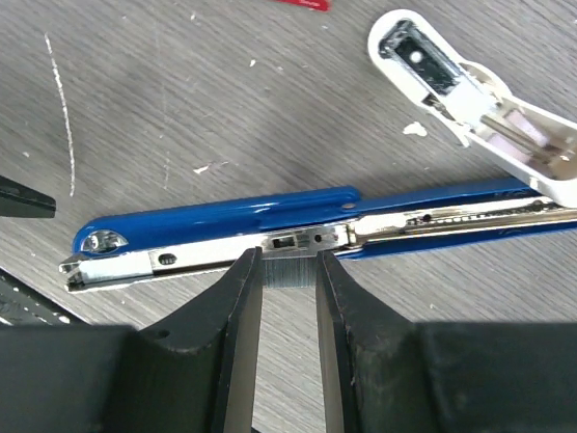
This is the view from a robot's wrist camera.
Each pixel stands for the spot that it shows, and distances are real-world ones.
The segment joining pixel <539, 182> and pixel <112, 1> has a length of 197mm.
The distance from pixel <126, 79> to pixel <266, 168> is 81mm.
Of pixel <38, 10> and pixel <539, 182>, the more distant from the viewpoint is pixel <38, 10>.
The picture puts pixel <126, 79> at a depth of 198mm.
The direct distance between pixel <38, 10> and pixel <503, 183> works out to 231mm.
